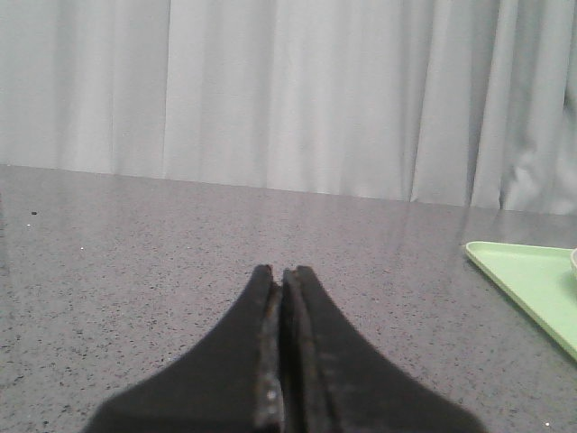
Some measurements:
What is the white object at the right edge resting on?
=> A green tray
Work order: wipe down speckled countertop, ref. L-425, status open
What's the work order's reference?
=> The work order's reference is L-425.
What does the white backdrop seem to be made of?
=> It seems to be made of fabric, hanging in folds.
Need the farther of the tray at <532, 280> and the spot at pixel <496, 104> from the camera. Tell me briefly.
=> The spot at pixel <496, 104>, I'd say.
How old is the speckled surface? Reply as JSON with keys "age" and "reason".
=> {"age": null, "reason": "The photo can't show how old it is."}
